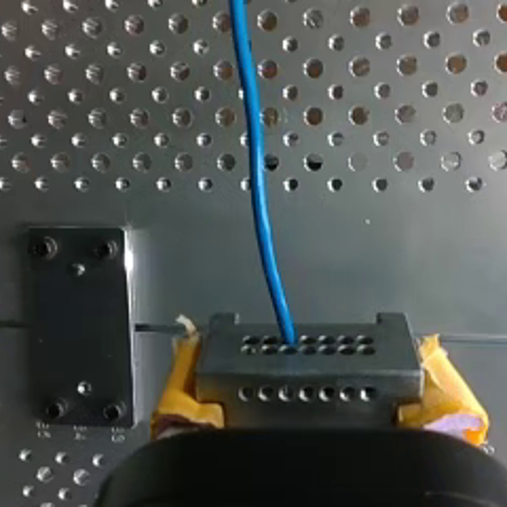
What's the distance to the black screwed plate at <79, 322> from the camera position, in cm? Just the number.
30.9
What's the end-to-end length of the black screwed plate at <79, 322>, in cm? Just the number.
9.8
